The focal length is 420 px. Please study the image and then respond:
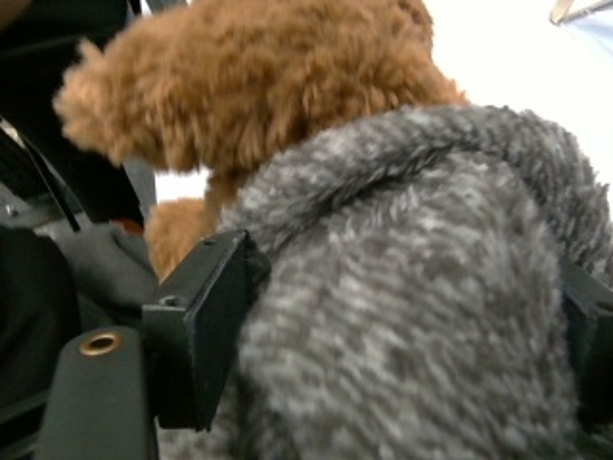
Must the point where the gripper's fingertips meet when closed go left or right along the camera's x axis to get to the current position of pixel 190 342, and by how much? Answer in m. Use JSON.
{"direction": "left", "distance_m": 0.033}

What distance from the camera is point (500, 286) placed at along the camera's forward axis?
0.067 metres

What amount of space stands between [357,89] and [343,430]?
97 mm

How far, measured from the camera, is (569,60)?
10.49 inches

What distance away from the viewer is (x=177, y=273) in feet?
0.258

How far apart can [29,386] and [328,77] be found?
23.8 cm

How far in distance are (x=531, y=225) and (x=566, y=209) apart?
19mm

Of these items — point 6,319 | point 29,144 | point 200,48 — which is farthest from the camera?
point 29,144

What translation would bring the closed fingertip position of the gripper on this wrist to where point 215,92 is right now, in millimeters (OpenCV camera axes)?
(-43, -50, 20)

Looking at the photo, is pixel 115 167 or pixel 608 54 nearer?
pixel 608 54

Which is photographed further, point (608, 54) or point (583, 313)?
point (608, 54)

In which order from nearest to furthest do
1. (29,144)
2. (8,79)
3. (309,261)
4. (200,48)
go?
(309,261), (200,48), (8,79), (29,144)

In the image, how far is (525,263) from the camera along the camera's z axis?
7.0 cm

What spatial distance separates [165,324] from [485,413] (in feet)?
0.166

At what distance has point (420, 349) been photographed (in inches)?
2.52

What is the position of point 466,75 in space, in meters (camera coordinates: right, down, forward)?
(0.110, -0.106, 0.279)

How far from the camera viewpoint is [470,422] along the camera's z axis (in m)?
0.060

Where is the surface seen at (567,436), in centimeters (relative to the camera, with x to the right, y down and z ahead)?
(4.1, 3.3, 6.3)

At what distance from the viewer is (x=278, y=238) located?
0.093m

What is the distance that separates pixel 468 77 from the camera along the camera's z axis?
27.6 cm

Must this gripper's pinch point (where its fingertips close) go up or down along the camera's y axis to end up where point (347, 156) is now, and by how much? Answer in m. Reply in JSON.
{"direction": "up", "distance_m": 0.022}

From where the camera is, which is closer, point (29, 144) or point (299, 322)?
point (299, 322)

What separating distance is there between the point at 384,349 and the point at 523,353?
2.3 cm

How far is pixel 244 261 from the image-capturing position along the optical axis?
93mm

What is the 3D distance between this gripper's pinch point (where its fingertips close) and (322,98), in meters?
0.053

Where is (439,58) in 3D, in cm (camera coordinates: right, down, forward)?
(9.6, -12.3, 29.3)

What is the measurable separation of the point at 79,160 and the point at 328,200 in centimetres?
45.3
